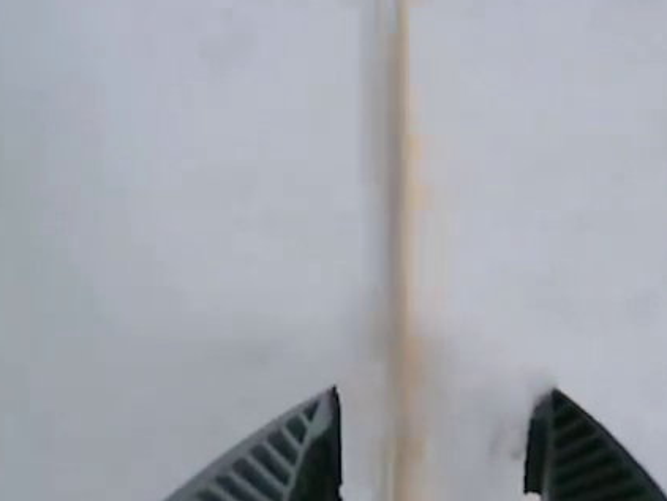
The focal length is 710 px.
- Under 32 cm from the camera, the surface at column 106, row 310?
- Yes.
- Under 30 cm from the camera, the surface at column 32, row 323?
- Yes.
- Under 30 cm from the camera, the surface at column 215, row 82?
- Yes.
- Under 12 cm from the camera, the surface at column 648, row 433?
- No.
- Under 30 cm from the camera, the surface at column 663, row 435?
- Yes.
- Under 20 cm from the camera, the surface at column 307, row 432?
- Yes.
